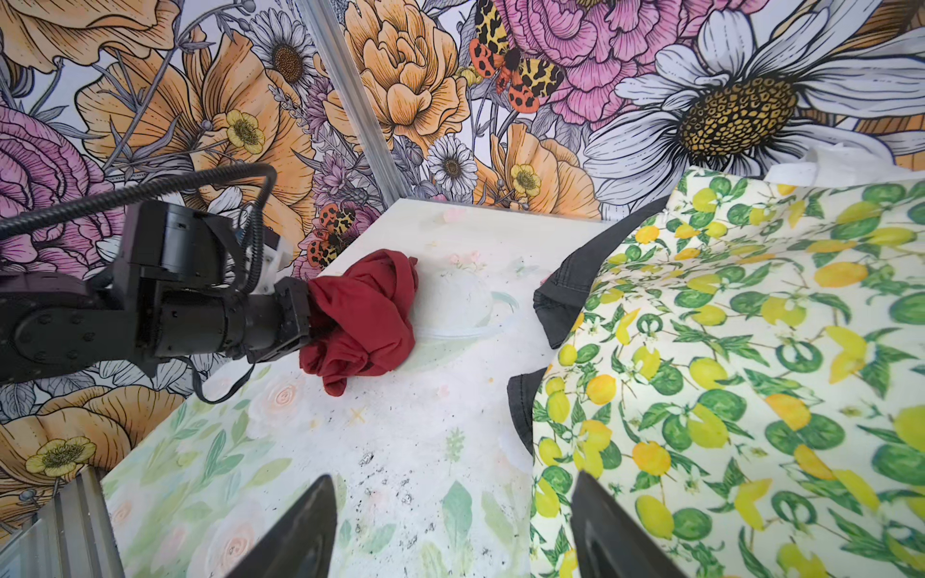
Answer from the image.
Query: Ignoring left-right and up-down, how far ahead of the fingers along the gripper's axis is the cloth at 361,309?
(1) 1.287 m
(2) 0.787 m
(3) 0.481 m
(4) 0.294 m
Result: (4)
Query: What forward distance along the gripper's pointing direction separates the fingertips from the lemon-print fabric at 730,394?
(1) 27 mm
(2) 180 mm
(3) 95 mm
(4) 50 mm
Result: (3)
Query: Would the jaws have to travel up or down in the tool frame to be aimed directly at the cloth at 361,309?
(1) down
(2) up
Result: (1)
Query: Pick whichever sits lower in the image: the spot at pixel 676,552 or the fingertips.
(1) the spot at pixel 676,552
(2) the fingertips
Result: (1)
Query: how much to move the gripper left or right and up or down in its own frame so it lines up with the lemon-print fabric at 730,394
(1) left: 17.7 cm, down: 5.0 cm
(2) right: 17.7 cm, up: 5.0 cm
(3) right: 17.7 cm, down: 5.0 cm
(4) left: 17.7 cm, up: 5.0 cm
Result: (3)
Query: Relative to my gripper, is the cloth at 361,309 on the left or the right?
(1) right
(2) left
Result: (2)
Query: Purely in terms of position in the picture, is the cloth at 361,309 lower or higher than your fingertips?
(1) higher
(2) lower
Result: (1)
